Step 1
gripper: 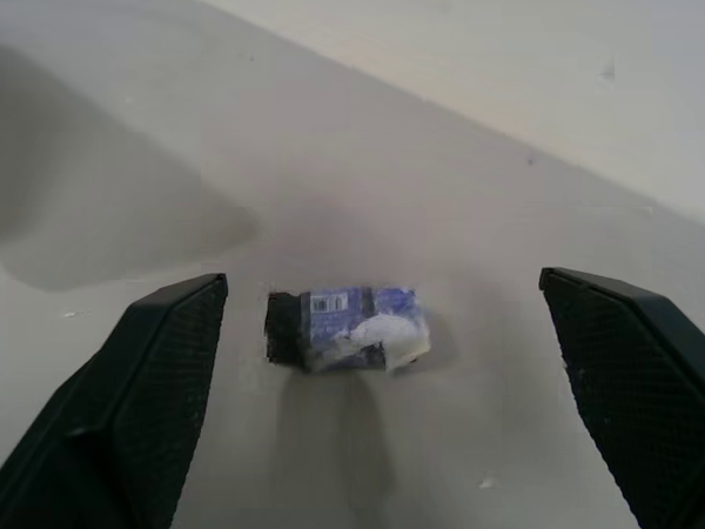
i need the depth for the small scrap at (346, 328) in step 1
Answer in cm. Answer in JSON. {"estimate_cm": 11.6}
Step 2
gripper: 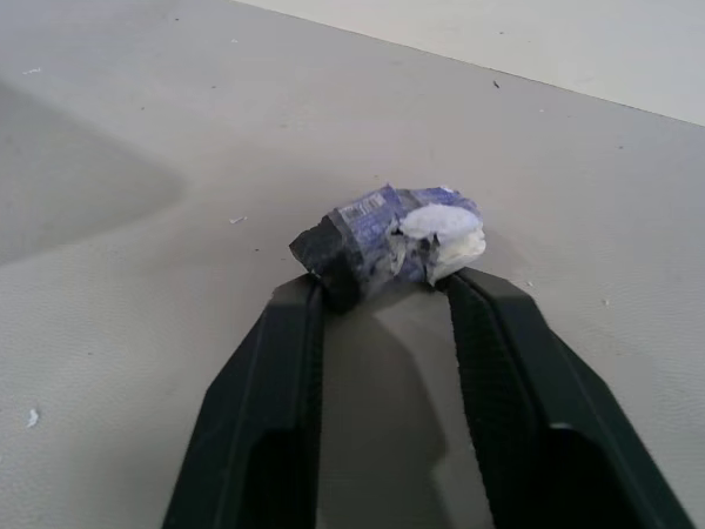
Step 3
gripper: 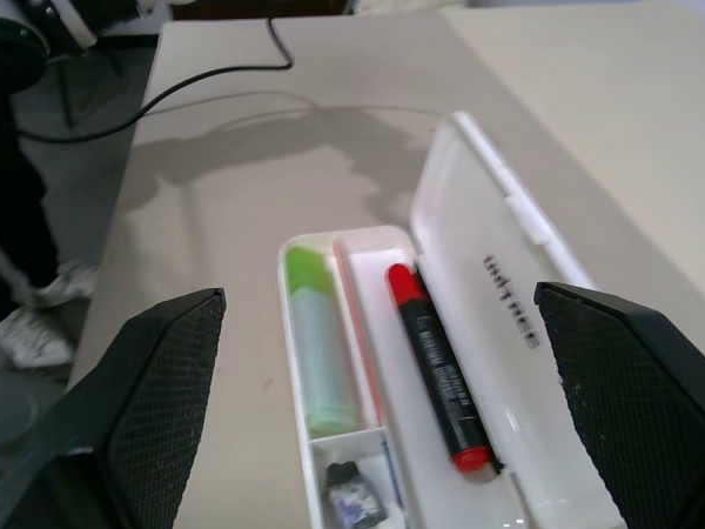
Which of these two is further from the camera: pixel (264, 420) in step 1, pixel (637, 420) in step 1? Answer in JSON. {"estimate": "pixel (264, 420) in step 1"}
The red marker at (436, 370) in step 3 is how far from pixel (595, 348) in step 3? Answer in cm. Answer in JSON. {"estimate_cm": 16.9}
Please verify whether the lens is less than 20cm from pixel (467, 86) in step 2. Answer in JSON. {"estimate": true}
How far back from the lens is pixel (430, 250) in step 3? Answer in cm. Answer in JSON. {"estimate_cm": 30.2}
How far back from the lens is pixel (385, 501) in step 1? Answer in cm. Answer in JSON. {"estimate_cm": 10.9}
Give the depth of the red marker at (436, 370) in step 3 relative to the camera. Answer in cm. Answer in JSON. {"estimate_cm": 24.5}
